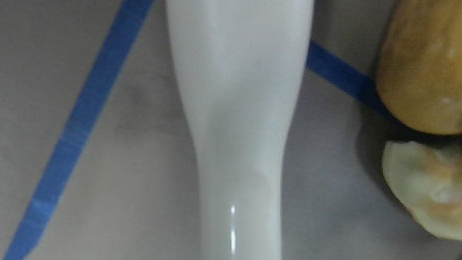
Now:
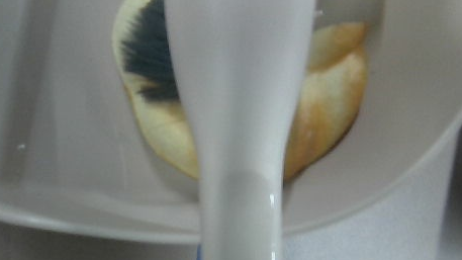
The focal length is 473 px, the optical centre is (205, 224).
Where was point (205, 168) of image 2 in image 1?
moved
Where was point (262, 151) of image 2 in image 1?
moved
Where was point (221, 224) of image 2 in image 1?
moved
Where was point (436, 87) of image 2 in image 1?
out of view
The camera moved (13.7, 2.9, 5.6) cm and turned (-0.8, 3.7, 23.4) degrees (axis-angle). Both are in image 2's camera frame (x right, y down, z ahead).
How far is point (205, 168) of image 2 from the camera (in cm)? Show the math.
In image 1: it moved, so can't triangulate
Depth ≈ 13.8 cm
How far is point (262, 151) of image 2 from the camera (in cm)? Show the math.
In image 1: it moved, so can't triangulate
Depth ≈ 13.5 cm
